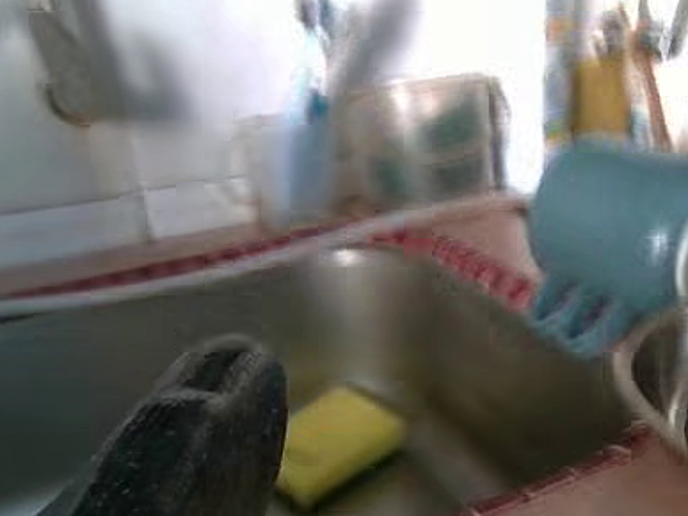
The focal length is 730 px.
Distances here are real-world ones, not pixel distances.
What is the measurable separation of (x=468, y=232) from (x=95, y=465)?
0.444 meters

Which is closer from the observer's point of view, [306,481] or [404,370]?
[306,481]

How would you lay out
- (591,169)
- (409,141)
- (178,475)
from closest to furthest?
(178,475), (591,169), (409,141)

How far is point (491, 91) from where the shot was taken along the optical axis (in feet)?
1.832

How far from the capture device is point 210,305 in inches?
20.02

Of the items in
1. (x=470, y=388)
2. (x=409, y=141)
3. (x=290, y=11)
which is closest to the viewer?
(x=470, y=388)

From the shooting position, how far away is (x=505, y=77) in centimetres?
56.0

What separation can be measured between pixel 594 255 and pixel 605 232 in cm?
1.2

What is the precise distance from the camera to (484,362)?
43.8 cm

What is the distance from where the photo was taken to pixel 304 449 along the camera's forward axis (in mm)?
503

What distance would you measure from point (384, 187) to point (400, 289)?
0.248ft

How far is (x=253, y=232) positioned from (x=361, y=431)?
0.172 metres

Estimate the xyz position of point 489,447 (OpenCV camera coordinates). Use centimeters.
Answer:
(9.4, 12.3, 45.1)

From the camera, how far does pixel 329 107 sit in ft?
1.767

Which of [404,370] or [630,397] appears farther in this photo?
[404,370]

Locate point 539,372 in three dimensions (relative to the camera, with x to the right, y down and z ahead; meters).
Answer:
(0.107, 0.063, 0.381)

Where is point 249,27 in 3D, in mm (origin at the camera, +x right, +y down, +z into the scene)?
(-68, -171, 566)

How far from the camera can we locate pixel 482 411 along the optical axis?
452 millimetres

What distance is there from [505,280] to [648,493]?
0.214 metres

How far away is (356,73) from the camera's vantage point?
60.3cm

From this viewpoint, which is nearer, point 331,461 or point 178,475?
point 178,475

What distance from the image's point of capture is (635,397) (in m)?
0.218

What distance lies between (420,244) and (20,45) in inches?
11.59
